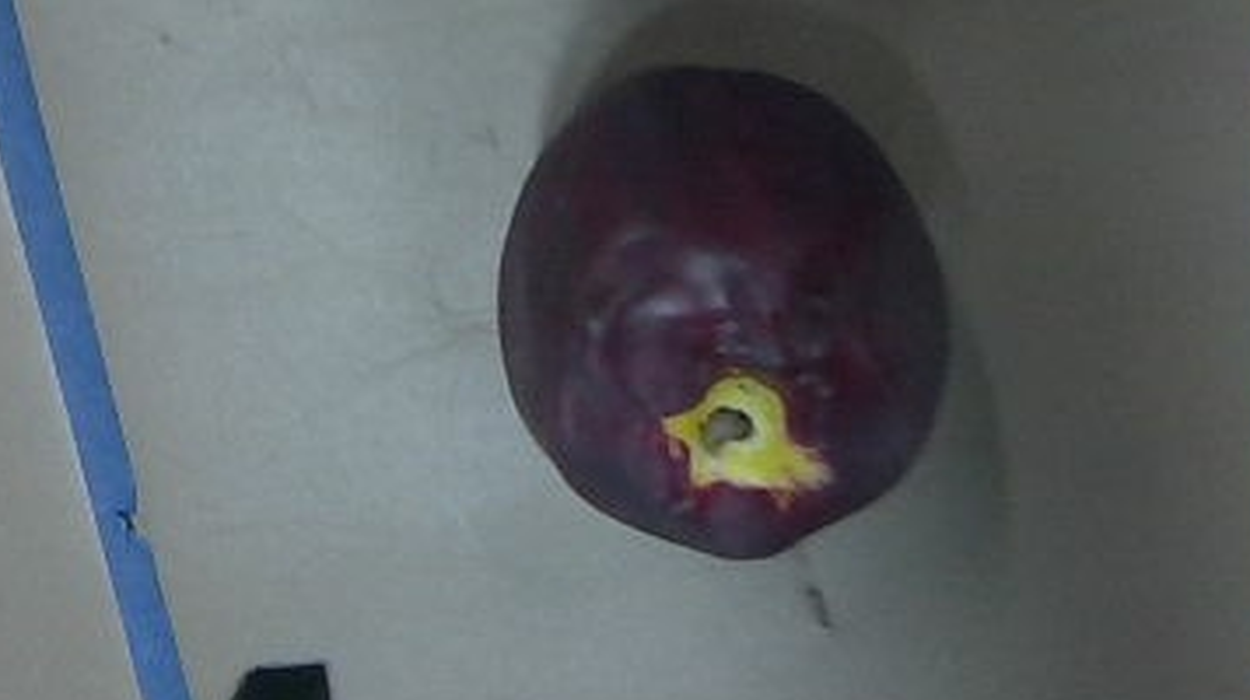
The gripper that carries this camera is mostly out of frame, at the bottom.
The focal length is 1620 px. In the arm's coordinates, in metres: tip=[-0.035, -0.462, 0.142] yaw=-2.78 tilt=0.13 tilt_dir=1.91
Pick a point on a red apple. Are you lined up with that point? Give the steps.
Red apple: at (719, 288)
Going straight down, the gripper lands at: (781, 371)
Error right in the picture ≈ -0.008 m
Error up in the picture ≈ 0.012 m
Picture right, in the arm's axes = (cos(yaw), sin(yaw)) = (cos(-2.78), sin(-2.78)) = (-0.935, -0.354)
Picture up, in the arm's axes = (-sin(yaw), cos(yaw)) = (0.354, -0.935)
Move = error right · picture right + error up · picture up = -0.008 · (-0.935, -0.354) + 0.012 · (0.354, -0.935) = (0.012, -0.008) m
New position = tip + move = (-0.035, -0.462) + (0.012, -0.008) = (-0.023, -0.470) m
Distance to move = √(0.012² + (-0.008)²) = 0.014 m
Lined up (within 0.02 m)? 0.014 < 0.02, so yes
